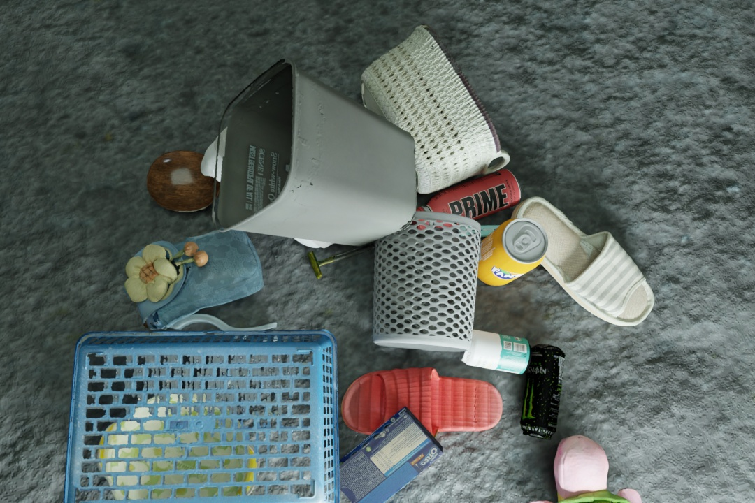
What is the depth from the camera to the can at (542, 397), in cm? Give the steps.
Edges: (547, 344), (537, 438)
Actual size across the line of sight: about 14.2 cm
Size in pixels = sqrt((547 - 537)^2 + (438 - 344)^2) = 95 px
Focal length: about 640 px
Depth = focal length * actual size / size in pixels = 640 * 14.2 / 95 = 95.7 cm
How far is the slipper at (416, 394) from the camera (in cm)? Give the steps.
Edges: (342, 401), (501, 401)
Actual size across the line of sight: about 23.6 cm
Size in pixels = 501 - 342 = 159 px
Depth = focal length * actual size / size in pixels = 640 * 23.6 / 159 = 95.0 cm
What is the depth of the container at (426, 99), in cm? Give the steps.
Edges: (415, 27), (501, 168)
Actual size across the line of sight: about 25.8 cm
Size in pixels = sqrt((501 - 415)^2 + (168 - 27)^2) = 165 px
Depth = focal length * actual size / size in pixels = 640 * 25.8 / 165 = 100.1 cm
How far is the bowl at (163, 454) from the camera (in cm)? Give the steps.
Edges: (97, 457), (256, 448)
Actual size across the line of sight: about 22.2 cm
Size in pixels = sqrt((256 - 97)^2 + (457 - 448)^2) = 159 px
Depth = focal length * actual size / size in pixels = 640 * 22.2 / 159 = 89.4 cm
